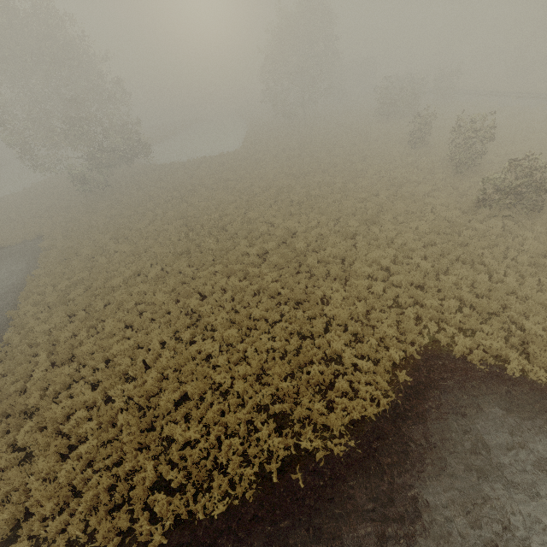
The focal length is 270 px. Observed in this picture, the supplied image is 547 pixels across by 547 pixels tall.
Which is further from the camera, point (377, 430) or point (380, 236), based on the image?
point (380, 236)

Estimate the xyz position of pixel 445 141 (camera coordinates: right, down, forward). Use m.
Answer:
(15.92, -12.21, 25.28)

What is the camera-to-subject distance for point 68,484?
864 cm

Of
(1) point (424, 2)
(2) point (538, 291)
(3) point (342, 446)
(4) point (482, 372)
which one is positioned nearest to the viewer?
(3) point (342, 446)

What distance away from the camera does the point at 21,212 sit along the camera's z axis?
107ft

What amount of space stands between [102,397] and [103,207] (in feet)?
78.4

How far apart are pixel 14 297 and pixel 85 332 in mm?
9556

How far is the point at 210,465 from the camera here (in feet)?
27.1

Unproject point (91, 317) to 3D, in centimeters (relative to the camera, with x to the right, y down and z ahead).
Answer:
(-957, 231, 1434)

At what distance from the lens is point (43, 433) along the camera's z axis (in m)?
9.38

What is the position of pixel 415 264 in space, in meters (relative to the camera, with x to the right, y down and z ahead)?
(6.95, -0.44, 13.36)

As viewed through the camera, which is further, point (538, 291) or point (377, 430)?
point (538, 291)

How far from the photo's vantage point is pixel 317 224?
705 inches

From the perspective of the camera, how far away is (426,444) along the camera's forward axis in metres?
7.81

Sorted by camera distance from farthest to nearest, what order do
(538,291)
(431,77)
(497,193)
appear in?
(431,77) → (497,193) → (538,291)

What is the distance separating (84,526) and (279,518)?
18.3ft

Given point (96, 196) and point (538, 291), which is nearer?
point (538, 291)

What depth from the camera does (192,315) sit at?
13.4m

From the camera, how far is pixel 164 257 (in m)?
18.1
